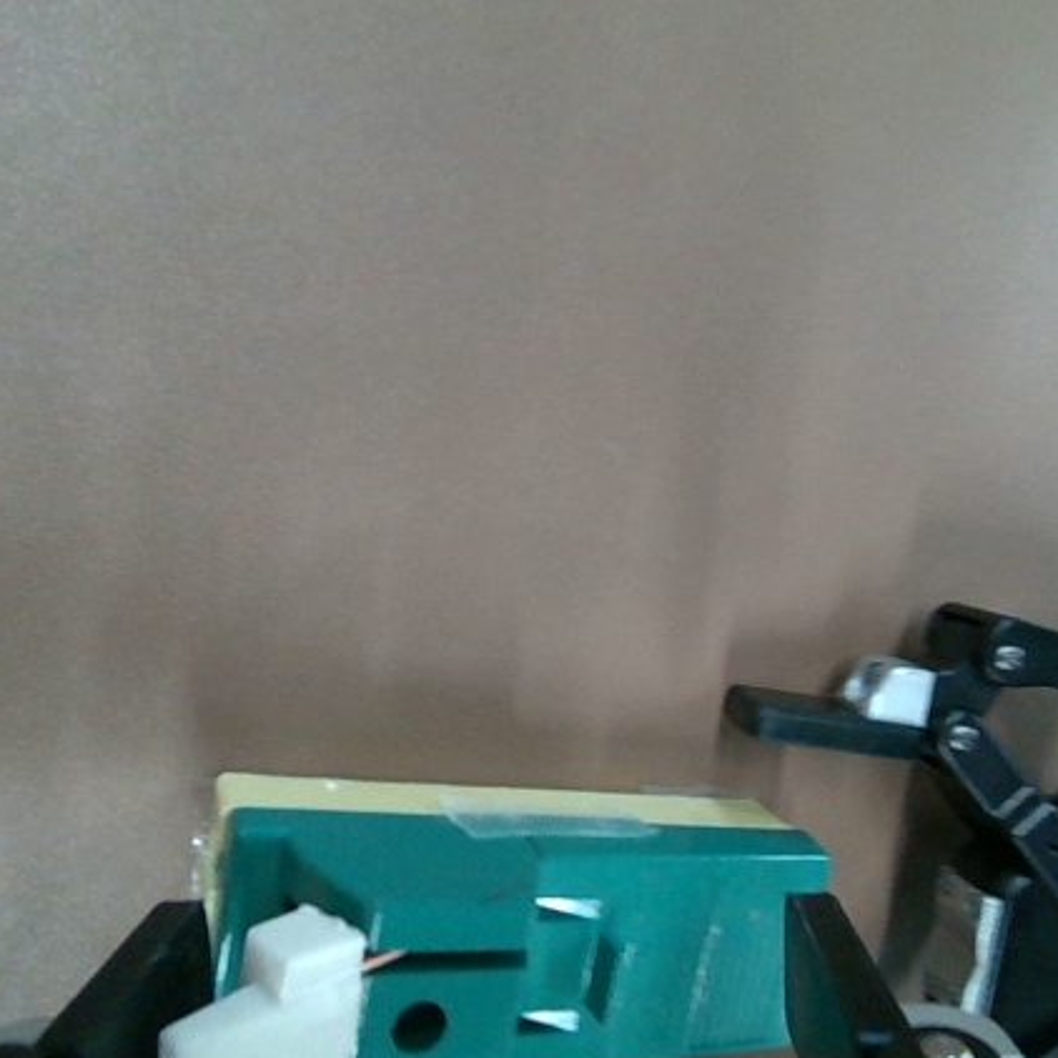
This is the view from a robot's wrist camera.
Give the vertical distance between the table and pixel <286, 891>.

About 3.0 centimetres

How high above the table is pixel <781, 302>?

About 0.0 centimetres

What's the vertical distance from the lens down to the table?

About 18.3 centimetres

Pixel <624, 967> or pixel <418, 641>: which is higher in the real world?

Pixel <624, 967>

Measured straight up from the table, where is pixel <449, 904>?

About 4.5 centimetres

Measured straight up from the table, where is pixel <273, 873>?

About 2.8 centimetres

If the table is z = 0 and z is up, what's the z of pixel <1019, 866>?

About 3.9 centimetres

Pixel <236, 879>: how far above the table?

About 2.8 centimetres

